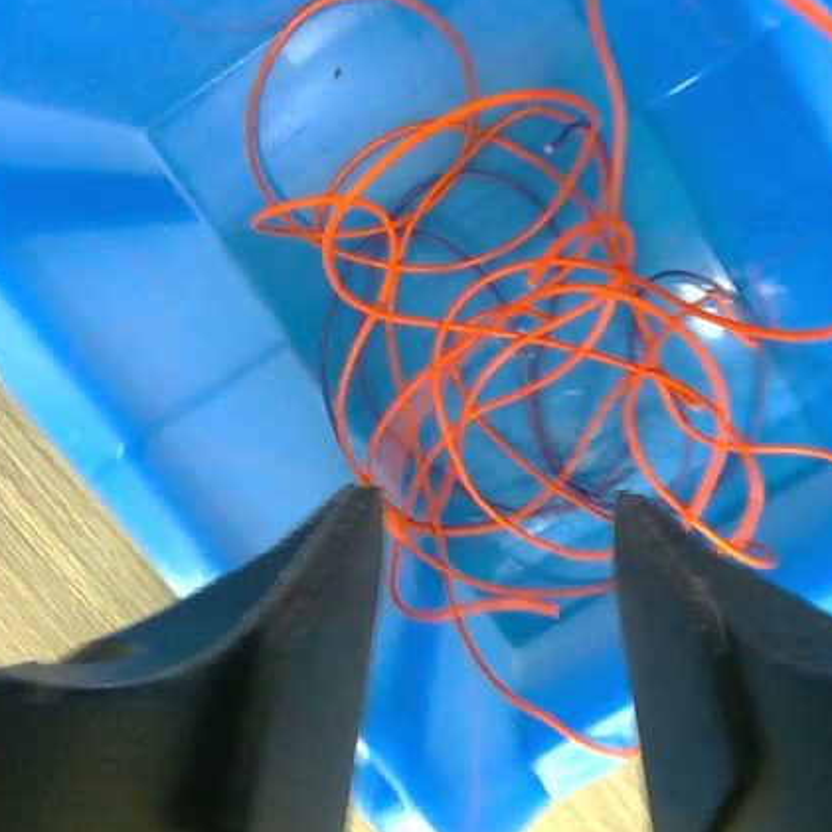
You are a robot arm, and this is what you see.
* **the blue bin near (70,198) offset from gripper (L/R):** left: 4 inches
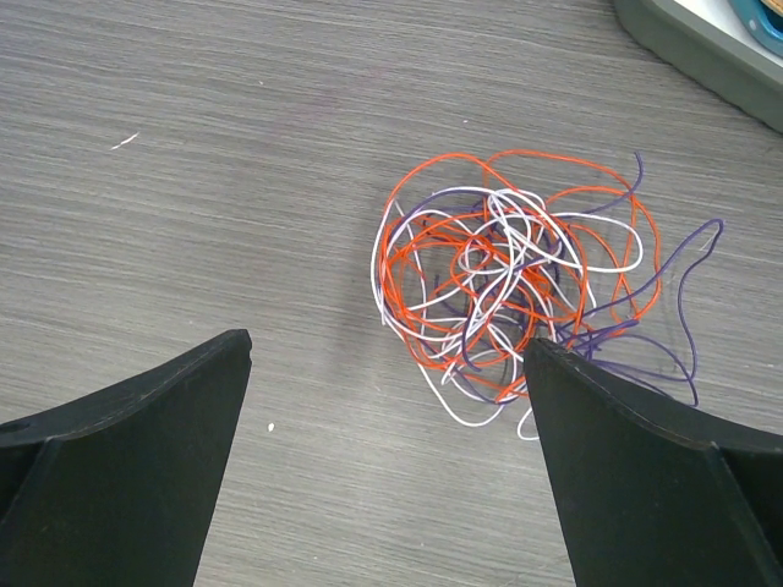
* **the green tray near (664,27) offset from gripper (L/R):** right: 7 inches
